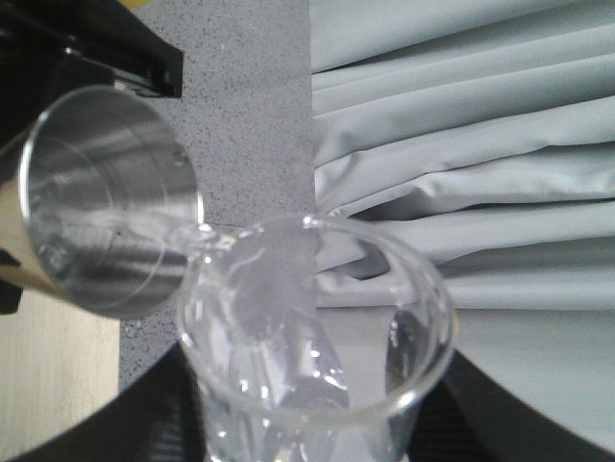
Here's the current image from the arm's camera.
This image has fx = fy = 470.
So is pixel (362, 55) further from the camera than 30 centimetres, would you say?
[1] Yes
[2] No
[1]
How much extra depth does pixel (364, 343) have over pixel (179, 296)?
[1] 0.9 centimetres
[2] 0.5 centimetres
[3] 3.0 centimetres
[4] 1.6 centimetres
[3]
From the camera's viewpoint, is pixel (404, 101) closer in than pixel (160, 32)?
[1] Yes
[2] No
[2]
What's the z-distance of pixel (315, 232) from the camera?
[1] 3.9 centimetres
[2] 17.1 centimetres
[3] 10.4 centimetres
[4] 6.3 centimetres
[3]
At what distance from the camera does pixel (136, 202) appear?
[1] 11.1 centimetres
[2] 7.7 centimetres
[3] 5.4 centimetres
[1]
Distance of pixel (315, 232) relative to pixel (179, 296)?
[1] 1.9 centimetres
[2] 3.2 centimetres
[3] 5.3 centimetres
[2]
Please compute the straight-line distance between pixel (364, 343) and pixel (160, 32).
[1] 14.5 centimetres
[2] 28.9 centimetres
[3] 7.3 centimetres
[4] 3.7 centimetres
[2]
